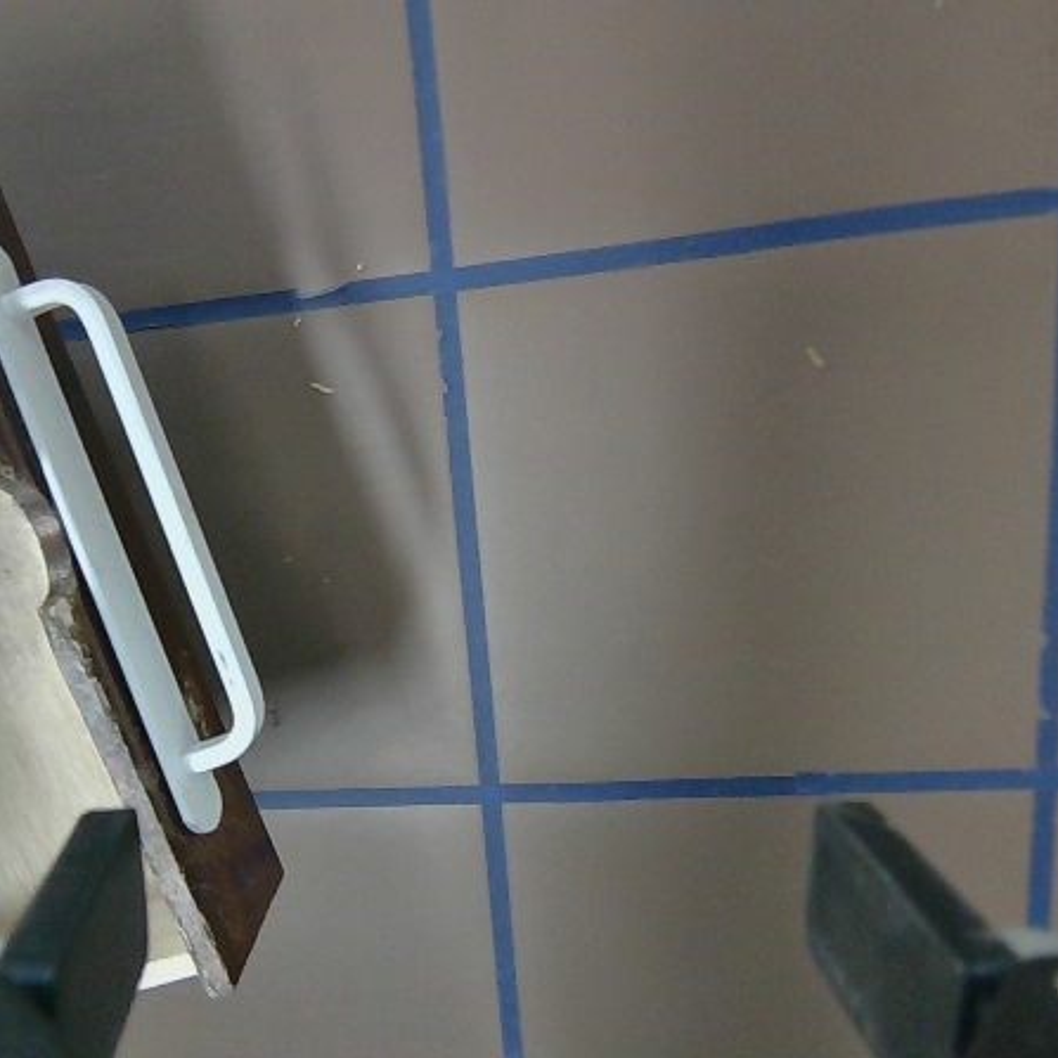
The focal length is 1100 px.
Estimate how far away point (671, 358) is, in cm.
46.1
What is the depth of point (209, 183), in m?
0.476
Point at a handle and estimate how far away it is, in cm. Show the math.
Position in the image: (10, 306)
Opposite edges: (37, 282), (223, 764)
Span in pixels = sqrt((223 - 37)^2 + (764 - 282)^2) = 517 px
Real span: about 16.3 cm
Depth = focal length * real span / span in pixels = 1100 * 16.3 / 517 = 34.7 cm
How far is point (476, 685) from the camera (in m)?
0.502
